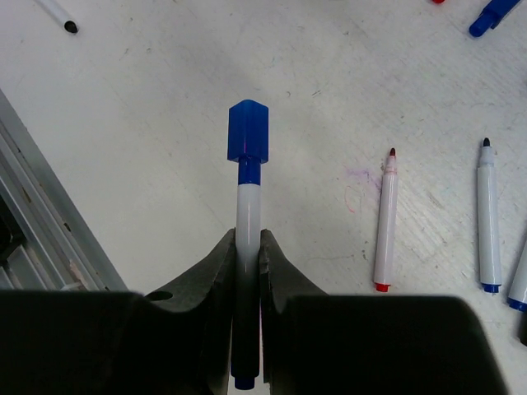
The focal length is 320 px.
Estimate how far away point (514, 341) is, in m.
0.180
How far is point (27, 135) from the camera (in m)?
0.309
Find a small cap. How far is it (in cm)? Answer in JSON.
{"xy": [248, 115], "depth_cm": 12.2}
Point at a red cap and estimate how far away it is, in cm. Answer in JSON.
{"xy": [381, 287], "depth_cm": 19.6}
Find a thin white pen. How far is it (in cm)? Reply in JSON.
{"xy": [64, 22], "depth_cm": 27.7}
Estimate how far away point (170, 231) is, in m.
0.244
